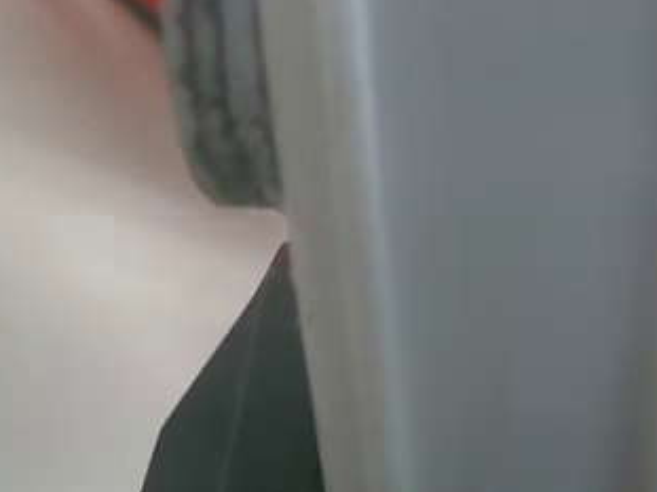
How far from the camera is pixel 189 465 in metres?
0.06

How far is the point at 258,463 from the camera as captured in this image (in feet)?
0.20

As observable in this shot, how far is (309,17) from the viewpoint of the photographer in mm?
55

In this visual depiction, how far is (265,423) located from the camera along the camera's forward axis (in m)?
0.06
